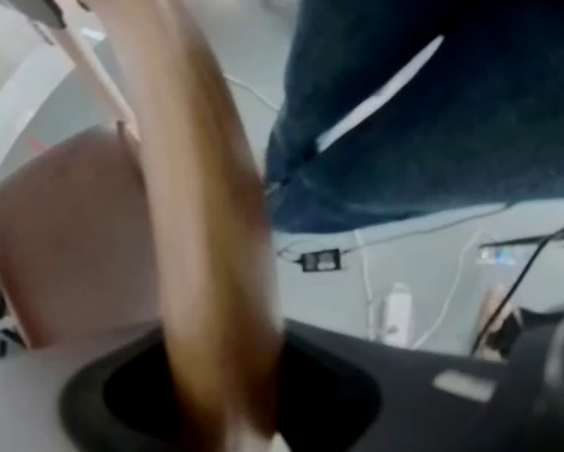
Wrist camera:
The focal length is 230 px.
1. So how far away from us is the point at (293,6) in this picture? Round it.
Maybe 84 centimetres.
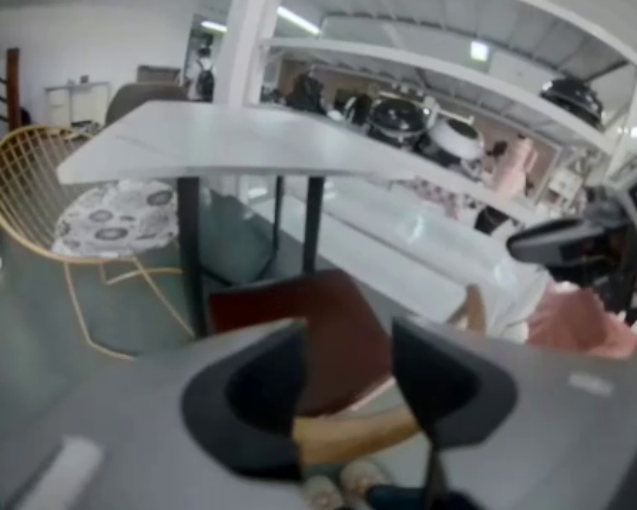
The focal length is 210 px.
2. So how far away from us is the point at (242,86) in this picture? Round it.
Maybe 110 centimetres.
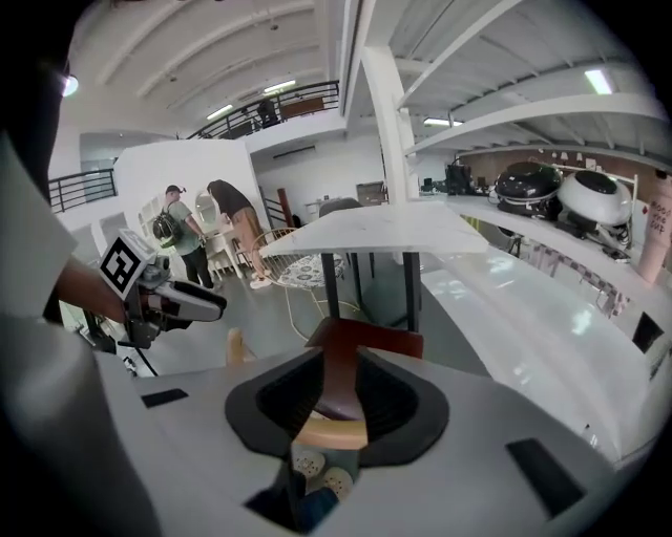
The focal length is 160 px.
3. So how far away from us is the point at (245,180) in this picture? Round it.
Maybe 207 centimetres.
